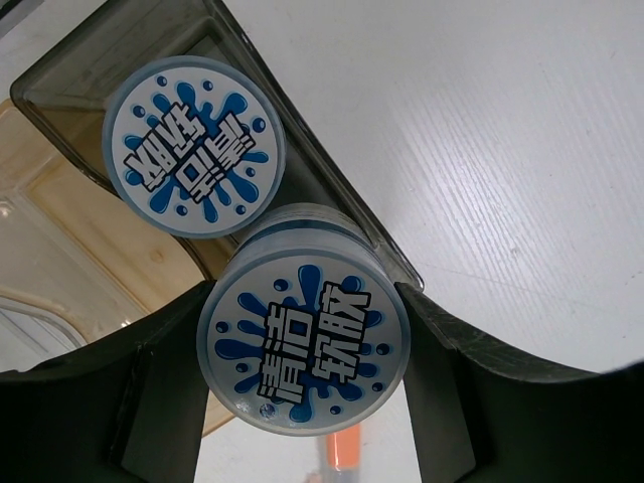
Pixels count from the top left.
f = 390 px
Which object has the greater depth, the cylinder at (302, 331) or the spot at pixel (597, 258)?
The spot at pixel (597, 258).
